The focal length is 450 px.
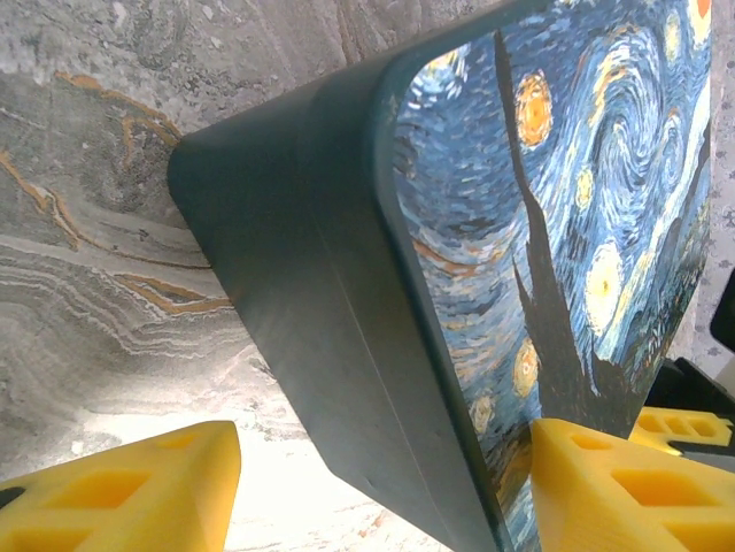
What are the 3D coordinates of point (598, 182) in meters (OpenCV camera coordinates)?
(0.050, -0.021, 0.099)

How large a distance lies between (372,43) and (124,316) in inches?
4.46

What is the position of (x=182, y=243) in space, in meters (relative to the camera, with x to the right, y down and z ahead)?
(-0.048, -0.008, 0.113)

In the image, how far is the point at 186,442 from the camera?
0.079 metres

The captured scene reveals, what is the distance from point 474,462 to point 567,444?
1.6 cm

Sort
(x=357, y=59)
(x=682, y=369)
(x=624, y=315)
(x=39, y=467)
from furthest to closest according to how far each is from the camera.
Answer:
(x=682, y=369), (x=357, y=59), (x=624, y=315), (x=39, y=467)

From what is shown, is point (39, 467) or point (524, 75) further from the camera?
point (39, 467)

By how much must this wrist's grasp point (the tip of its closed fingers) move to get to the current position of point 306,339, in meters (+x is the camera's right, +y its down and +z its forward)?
(-0.016, -0.021, 0.004)

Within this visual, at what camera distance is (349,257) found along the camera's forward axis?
66 mm

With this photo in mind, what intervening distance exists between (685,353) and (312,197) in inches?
23.72

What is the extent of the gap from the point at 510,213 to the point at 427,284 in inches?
0.91

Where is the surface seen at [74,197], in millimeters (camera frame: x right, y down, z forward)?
(-64, -17, 96)

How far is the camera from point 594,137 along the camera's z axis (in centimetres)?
9.5

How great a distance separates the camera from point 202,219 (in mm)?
102

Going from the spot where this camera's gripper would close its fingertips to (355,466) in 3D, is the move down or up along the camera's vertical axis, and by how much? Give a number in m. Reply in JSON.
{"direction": "down", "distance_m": 0.018}

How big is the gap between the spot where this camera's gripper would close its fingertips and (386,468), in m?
0.017

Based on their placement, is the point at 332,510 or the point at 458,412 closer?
the point at 458,412

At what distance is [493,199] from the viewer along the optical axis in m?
0.072

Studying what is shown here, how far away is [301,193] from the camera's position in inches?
2.62

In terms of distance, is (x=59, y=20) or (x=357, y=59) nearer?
(x=59, y=20)

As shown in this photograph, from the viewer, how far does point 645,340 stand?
0.139 meters

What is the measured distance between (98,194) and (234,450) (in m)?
0.063

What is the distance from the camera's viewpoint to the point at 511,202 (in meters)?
0.075

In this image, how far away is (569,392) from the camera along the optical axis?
102 mm

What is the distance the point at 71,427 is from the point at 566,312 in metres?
0.112

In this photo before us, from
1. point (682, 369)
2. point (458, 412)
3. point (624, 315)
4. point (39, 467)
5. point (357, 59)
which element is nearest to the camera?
point (458, 412)

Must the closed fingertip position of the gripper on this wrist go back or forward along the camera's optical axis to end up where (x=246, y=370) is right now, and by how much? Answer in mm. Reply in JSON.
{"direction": "forward", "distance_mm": 36}
